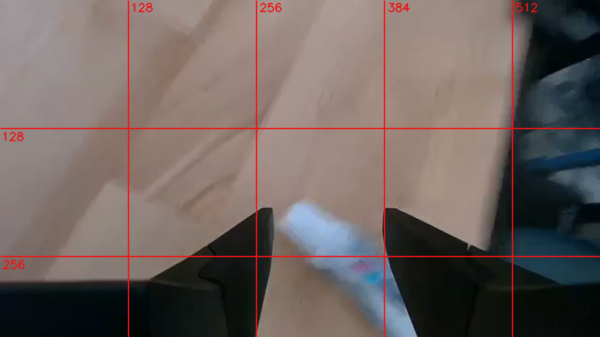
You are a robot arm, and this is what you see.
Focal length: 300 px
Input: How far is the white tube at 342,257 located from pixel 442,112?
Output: roughly 12.8 centimeters
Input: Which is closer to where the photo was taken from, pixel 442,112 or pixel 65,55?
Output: pixel 65,55
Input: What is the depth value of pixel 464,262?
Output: roughly 6.5 centimeters
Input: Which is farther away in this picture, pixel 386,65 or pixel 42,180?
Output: pixel 386,65
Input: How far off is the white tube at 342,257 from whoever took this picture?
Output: roughly 14.7 centimeters
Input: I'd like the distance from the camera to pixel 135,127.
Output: roughly 13.9 centimeters
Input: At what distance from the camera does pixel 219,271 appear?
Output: roughly 6.3 centimeters
